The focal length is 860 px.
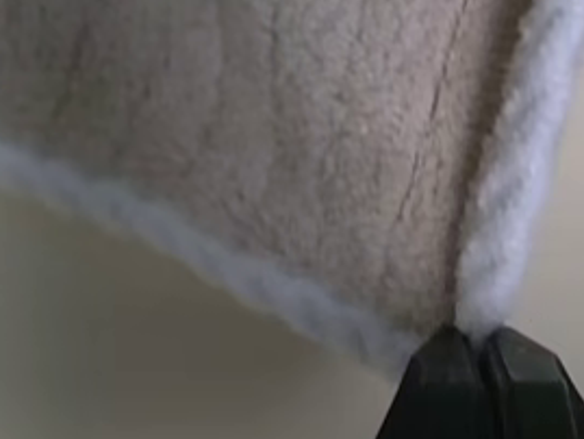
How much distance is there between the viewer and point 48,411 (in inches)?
7.68

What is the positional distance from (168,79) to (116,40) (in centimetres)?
1.1

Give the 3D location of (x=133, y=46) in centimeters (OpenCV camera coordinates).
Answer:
(-2.6, -2.9, 15.0)

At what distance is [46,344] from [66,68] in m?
0.068

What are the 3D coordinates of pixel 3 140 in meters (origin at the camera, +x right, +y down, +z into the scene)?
(-0.049, -0.013, 0.154)

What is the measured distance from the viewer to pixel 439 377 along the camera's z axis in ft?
0.326

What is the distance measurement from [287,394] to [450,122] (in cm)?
8.0

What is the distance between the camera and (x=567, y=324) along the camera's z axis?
0.192 m

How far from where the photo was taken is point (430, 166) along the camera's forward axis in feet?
0.483

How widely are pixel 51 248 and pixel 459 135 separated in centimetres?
9.1

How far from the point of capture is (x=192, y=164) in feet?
0.499

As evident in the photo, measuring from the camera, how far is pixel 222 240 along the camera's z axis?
0.154 m

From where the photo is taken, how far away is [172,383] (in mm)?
194

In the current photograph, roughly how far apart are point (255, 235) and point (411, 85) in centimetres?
3.8

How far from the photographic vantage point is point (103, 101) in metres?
0.152

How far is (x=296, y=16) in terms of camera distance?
0.476 feet

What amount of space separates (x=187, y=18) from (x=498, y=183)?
59mm

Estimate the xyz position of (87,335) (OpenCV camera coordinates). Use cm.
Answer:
(-4.4, 2.6, 19.2)
